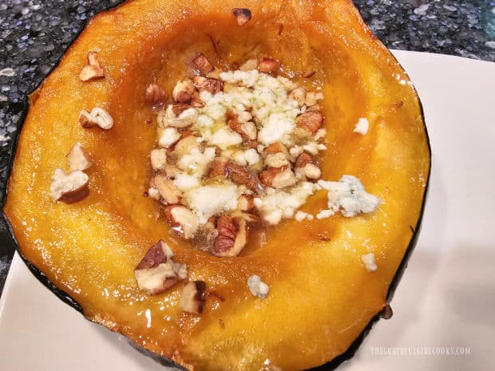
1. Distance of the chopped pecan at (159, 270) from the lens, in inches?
Roughly 6.8 in
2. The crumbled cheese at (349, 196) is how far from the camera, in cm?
Roughly 18.6 cm
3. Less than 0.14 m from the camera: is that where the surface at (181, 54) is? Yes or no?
No
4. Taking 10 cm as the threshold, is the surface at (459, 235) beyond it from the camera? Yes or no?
Yes
